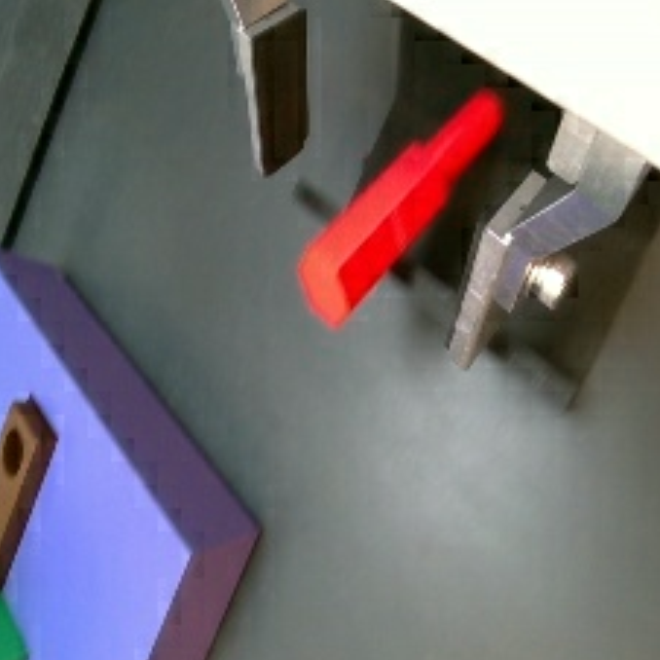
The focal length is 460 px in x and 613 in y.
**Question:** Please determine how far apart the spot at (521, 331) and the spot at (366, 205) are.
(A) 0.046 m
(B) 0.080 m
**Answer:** (B) 0.080 m

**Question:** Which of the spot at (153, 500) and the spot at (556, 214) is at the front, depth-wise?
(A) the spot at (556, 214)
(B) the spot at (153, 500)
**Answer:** (A) the spot at (556, 214)

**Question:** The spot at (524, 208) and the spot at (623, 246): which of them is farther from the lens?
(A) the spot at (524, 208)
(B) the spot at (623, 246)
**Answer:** (B) the spot at (623, 246)

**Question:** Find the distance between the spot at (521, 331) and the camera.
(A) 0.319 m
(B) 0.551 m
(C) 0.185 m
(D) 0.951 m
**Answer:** (C) 0.185 m

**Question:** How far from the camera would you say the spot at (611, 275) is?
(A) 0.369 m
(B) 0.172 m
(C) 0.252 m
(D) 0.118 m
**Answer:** (B) 0.172 m

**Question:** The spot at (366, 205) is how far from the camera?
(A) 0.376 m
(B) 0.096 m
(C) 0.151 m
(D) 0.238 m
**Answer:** (C) 0.151 m

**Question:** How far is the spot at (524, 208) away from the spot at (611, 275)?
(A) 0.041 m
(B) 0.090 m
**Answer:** (B) 0.090 m

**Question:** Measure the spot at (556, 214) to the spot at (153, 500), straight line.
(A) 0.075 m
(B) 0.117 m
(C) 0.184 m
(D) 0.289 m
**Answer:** (C) 0.184 m

